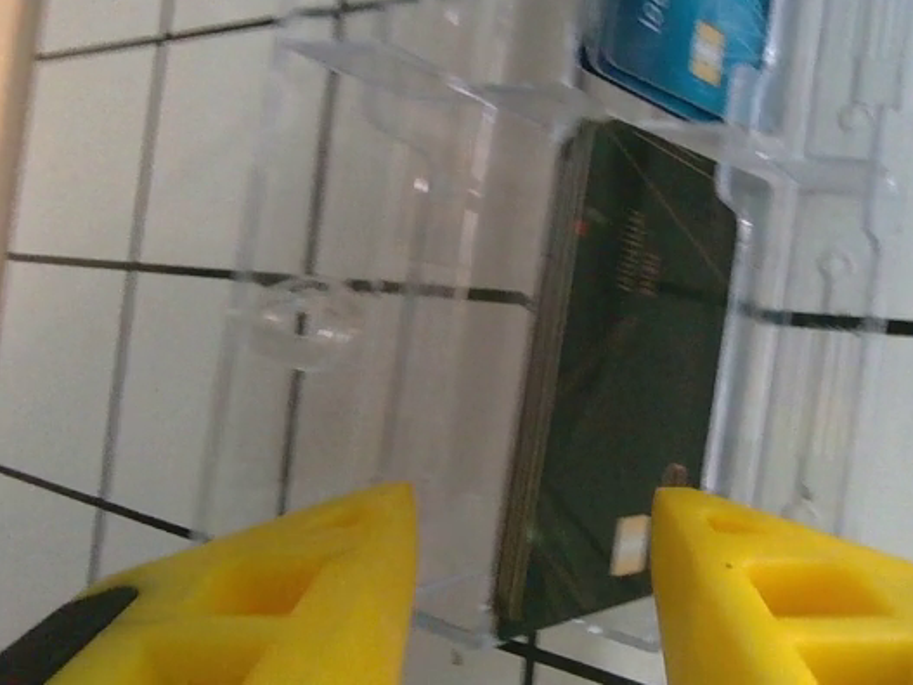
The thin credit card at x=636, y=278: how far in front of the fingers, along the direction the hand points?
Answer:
In the gripper's forward direction, the gap from the tips to the thin credit card at x=636, y=278 measures 4.2 cm.
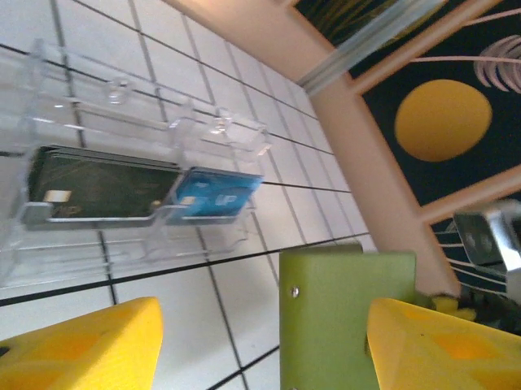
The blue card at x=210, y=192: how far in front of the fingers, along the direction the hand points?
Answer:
In the gripper's forward direction, the gap from the tips to the blue card at x=210, y=192 measures 17.5 cm.
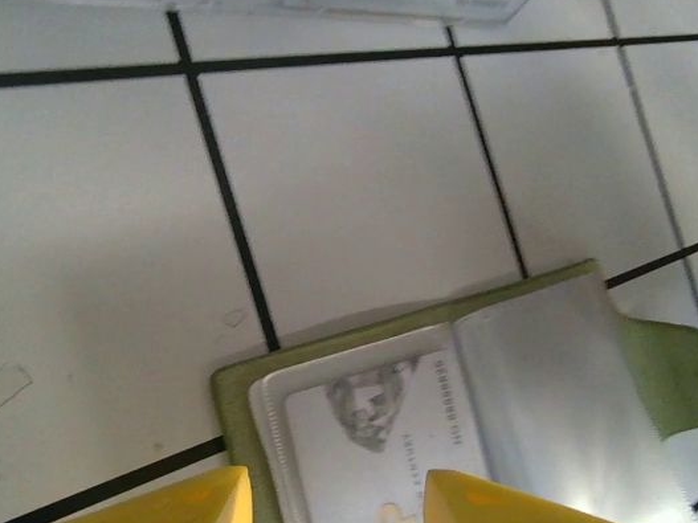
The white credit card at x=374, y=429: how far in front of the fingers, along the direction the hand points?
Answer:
In the gripper's forward direction, the gap from the tips to the white credit card at x=374, y=429 measures 4.4 cm.
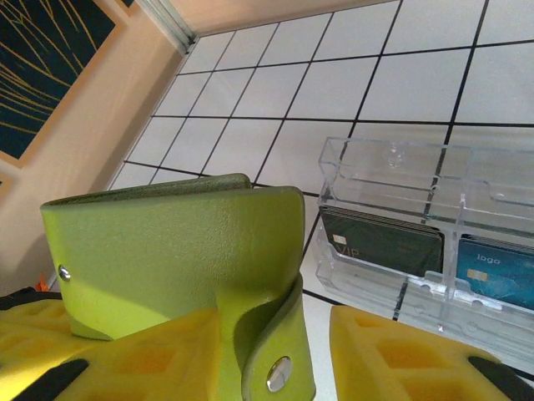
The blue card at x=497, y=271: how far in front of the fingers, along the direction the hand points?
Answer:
In the gripper's forward direction, the gap from the tips to the blue card at x=497, y=271 measures 9.2 cm.
